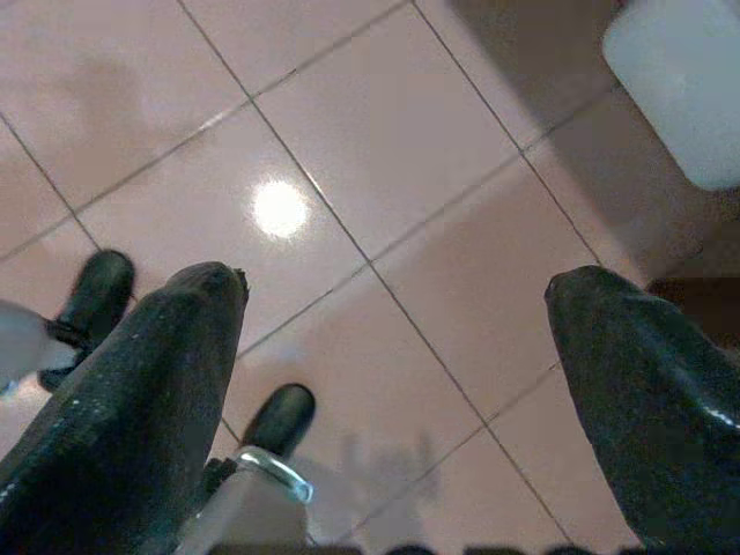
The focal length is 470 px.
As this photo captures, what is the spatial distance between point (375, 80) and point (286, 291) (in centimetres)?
34.1

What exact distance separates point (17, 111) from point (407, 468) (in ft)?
2.478

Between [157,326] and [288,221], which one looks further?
[288,221]

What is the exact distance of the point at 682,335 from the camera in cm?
6.8

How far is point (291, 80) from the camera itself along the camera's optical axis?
2.241 feet

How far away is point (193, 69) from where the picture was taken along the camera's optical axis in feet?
2.207

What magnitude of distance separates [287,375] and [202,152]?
34.4cm

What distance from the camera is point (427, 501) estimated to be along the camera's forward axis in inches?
26.47

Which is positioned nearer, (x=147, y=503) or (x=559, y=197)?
(x=147, y=503)

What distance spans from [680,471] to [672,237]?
811mm

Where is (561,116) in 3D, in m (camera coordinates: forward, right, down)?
(0.718, 0.299, -0.248)

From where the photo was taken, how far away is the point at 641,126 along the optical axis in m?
0.735

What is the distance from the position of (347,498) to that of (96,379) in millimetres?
678

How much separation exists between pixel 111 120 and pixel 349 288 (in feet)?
1.370

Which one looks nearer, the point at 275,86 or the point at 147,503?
the point at 147,503

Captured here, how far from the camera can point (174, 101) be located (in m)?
0.667

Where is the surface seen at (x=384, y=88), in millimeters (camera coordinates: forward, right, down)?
(691, 23, -280)

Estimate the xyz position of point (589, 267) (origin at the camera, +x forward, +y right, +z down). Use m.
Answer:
(0.092, 0.044, -0.002)

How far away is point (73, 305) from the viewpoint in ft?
2.056

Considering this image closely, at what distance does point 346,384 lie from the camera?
67.1 centimetres

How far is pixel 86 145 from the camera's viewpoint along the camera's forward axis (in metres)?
0.654
